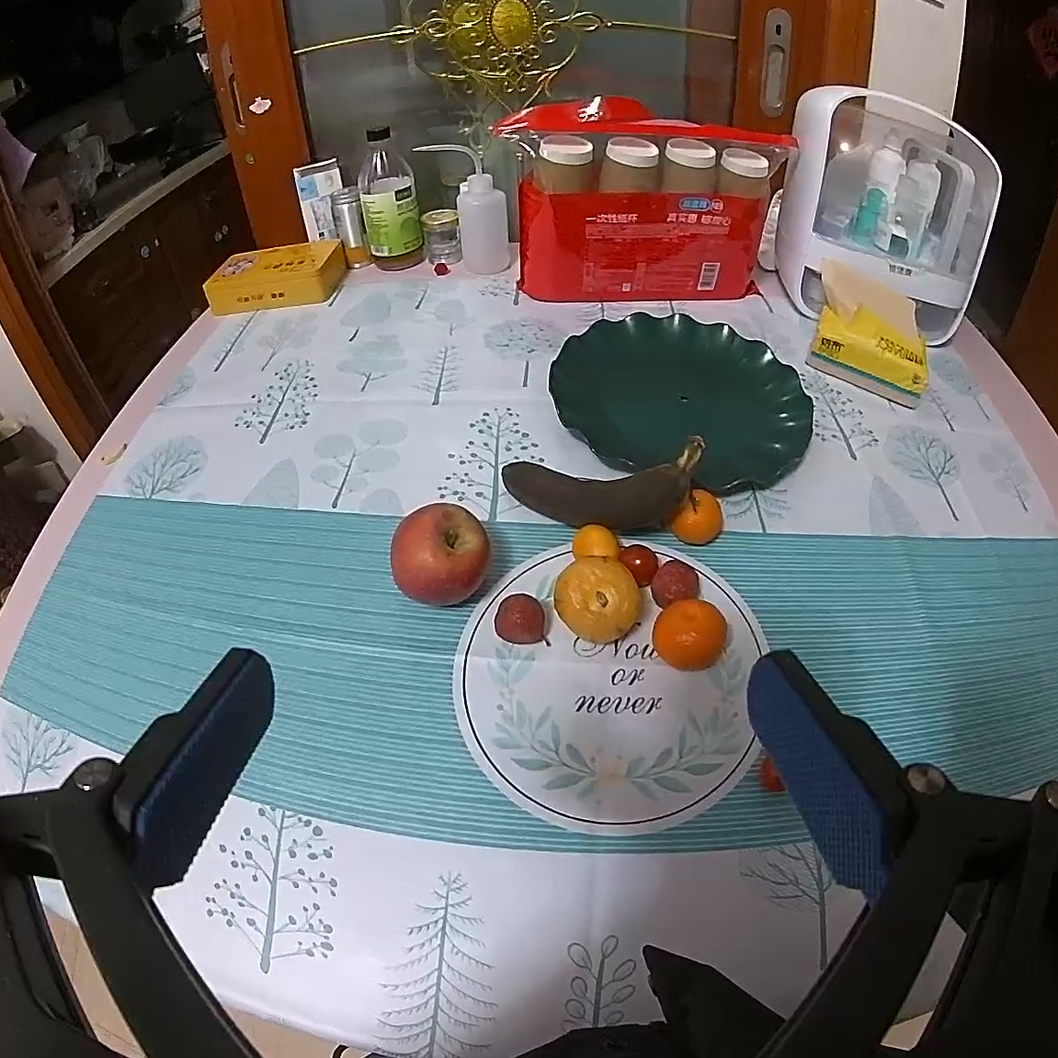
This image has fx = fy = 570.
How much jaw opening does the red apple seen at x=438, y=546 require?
6.3 cm
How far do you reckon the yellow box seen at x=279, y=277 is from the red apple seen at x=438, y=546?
50.4 cm
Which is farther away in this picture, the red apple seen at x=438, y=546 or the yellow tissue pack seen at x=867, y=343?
the yellow tissue pack
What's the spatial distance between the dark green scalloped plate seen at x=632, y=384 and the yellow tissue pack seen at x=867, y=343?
26.3 cm
